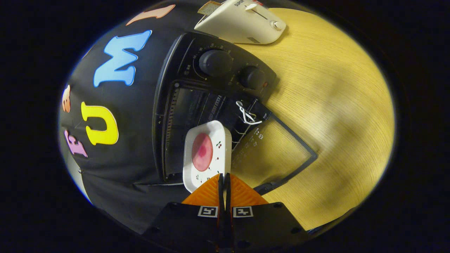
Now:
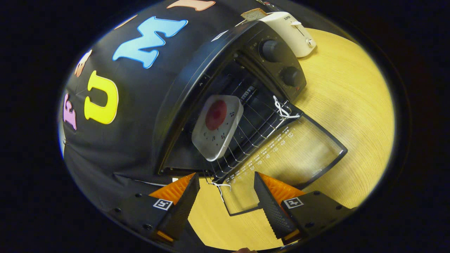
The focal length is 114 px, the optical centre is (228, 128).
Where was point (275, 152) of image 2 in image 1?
[250, 152]
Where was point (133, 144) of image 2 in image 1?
[141, 154]
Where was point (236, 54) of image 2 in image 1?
[176, 84]
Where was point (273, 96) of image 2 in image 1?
[237, 102]
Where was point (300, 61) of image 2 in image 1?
[269, 49]
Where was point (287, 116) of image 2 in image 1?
[251, 122]
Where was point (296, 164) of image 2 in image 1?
[271, 163]
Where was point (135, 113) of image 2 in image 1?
[134, 126]
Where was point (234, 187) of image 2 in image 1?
hidden
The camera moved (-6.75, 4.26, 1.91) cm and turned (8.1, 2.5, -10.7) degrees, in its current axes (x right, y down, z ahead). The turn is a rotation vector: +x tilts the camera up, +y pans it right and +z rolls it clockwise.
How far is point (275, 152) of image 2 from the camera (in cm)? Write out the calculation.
Same point in image 1: (250, 152)
Lens distortion: too large to triangulate
Estimated depth ≈ 21.3 cm
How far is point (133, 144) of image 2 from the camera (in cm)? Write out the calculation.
Same point in image 1: (141, 154)
Lens distortion: too large to triangulate
Estimated depth ≈ 48.5 cm
